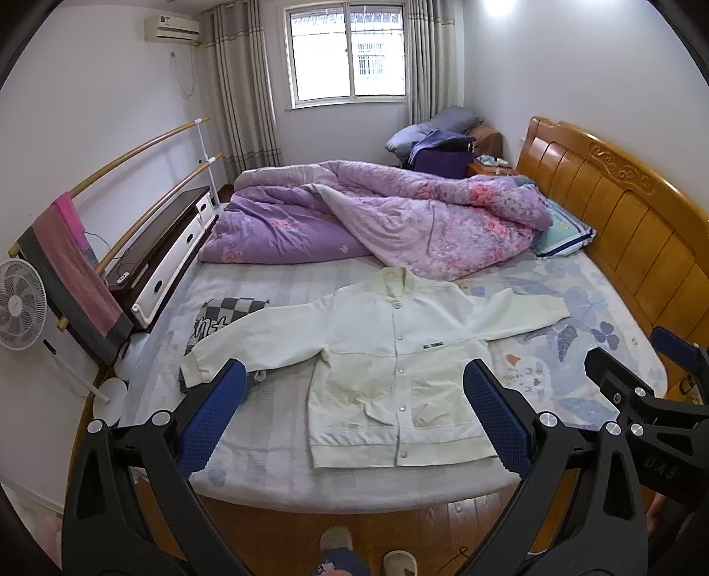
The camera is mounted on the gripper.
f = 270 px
(1) Depth check: which is nearer the camera, the light blue pillow seen at (563, 235) or the bed seen at (275, 448)?
Solution: bed
(2) I'd like the distance from the camera to the dark checkered garment seen at (222, 319). Use cm. Digits only.
Solution: 78.7
(3) Let me know the depth of the white jacket seen at (390, 355). Use cm. Digits only.
Solution: 77.9
(4) How far into the scene is the purple floral quilt seen at (377, 217), counting from the camera, in cm? Digits only.
Solution: 111.8
(5) Camera distance of the point at (547, 156), in cm? Digits only.
Solution: 133.9
(6) How far back from the lens is the point at (461, 174), in cm? Digits only.
Solution: 221.6
(7) What's nearer the camera in this picture, the point at (347, 283) or the point at (382, 107)?
Solution: point at (347, 283)
(8) what is distance of the point at (140, 180) to the camera
Use cm. Digits only.
Solution: 168.6
